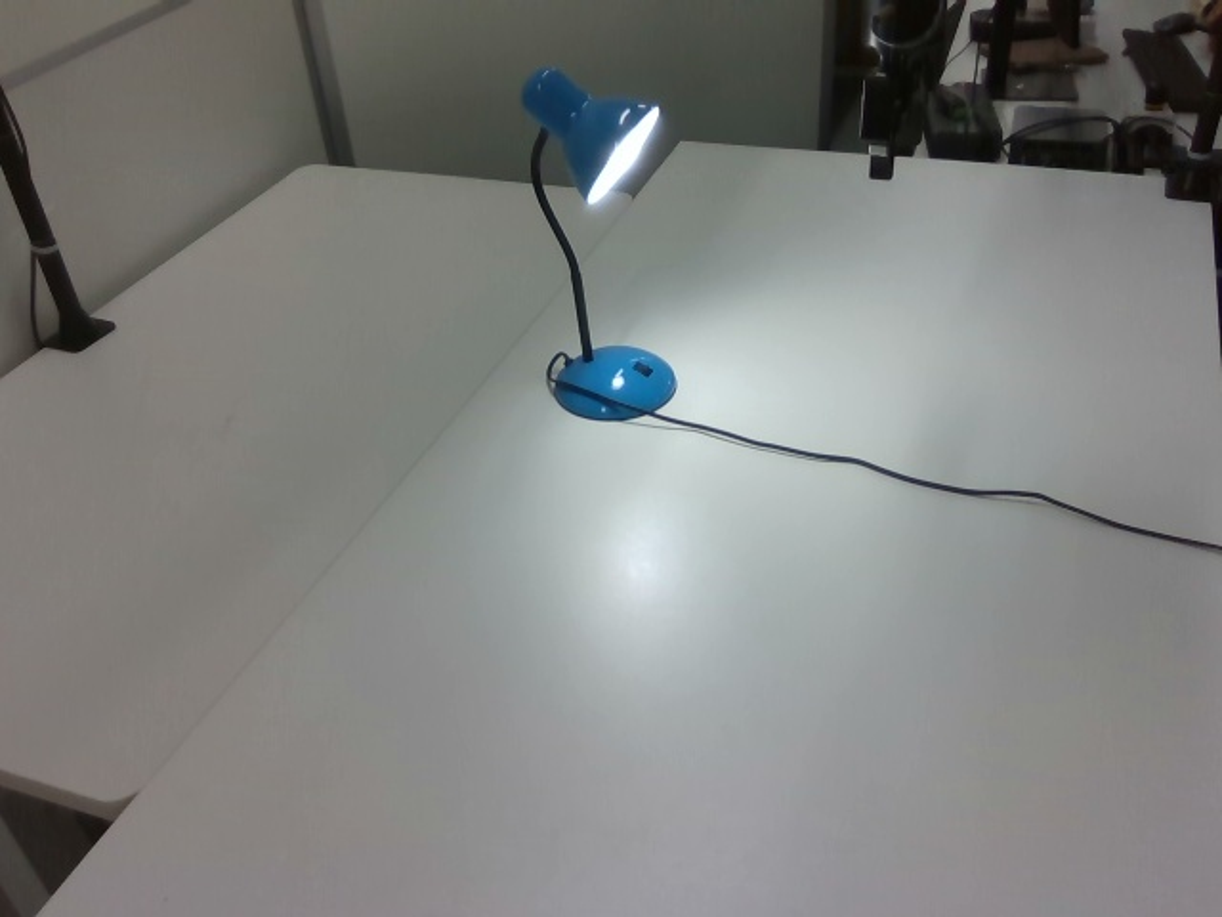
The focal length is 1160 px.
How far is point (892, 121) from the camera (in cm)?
106.6
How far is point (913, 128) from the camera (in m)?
1.154
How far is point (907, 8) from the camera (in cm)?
101.6
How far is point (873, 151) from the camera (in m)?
1.081
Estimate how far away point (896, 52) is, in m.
1.040
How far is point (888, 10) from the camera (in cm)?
102.7
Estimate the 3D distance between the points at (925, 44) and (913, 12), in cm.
3.2
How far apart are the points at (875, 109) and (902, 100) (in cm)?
3.9
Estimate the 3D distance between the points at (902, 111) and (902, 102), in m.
0.009
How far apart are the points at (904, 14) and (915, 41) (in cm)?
2.6
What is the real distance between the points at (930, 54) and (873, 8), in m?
0.112
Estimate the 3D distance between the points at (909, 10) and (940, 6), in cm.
3.0
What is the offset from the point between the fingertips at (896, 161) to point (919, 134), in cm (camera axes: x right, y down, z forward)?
2.7, -3.1, 1.9
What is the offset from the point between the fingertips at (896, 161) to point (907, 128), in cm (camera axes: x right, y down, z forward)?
1.7, -3.8, 2.2
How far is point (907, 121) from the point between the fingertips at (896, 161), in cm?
5.0
